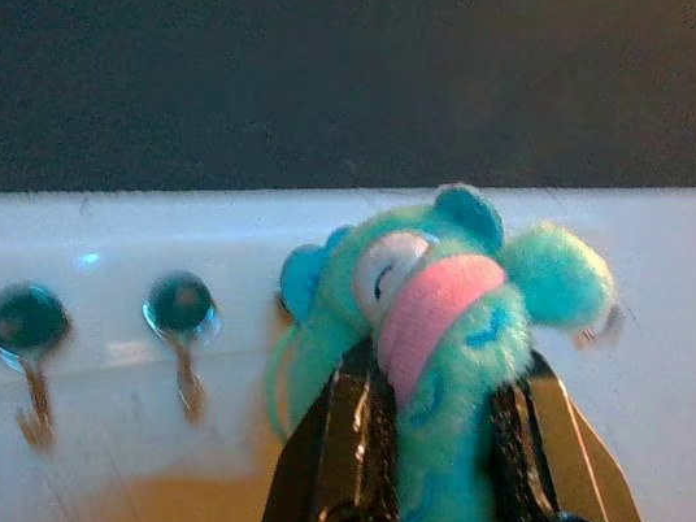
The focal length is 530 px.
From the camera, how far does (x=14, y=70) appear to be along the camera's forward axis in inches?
6.67

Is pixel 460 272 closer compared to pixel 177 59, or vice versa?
pixel 460 272

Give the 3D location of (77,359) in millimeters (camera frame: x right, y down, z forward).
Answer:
(-79, 29, 155)

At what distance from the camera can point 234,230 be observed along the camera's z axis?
0.603 feet

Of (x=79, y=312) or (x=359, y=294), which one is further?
(x=79, y=312)

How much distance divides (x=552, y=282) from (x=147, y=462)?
12.9cm

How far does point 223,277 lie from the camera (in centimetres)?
17.7

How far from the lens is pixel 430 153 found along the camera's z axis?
9.08 inches

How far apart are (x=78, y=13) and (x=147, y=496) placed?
159 millimetres

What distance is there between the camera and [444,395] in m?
0.078

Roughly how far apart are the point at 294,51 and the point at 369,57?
0.034 m

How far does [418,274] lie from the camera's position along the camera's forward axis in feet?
0.288

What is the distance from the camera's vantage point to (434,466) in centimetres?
7.8

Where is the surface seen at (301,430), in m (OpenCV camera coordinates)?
(-0.007, 0.025, 0.079)

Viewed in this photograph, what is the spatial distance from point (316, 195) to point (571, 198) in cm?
13.0

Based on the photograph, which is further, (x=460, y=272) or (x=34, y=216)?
(x=34, y=216)

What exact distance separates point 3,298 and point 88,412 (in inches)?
1.60

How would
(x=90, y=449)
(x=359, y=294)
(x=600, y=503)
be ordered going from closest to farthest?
(x=600, y=503) → (x=359, y=294) → (x=90, y=449)

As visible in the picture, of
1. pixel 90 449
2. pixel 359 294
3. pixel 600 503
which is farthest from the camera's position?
pixel 90 449

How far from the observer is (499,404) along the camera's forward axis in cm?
7.6

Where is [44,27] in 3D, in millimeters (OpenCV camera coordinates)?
(-101, -77, 175)

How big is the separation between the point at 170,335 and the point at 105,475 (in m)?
0.043

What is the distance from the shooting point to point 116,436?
0.509 ft
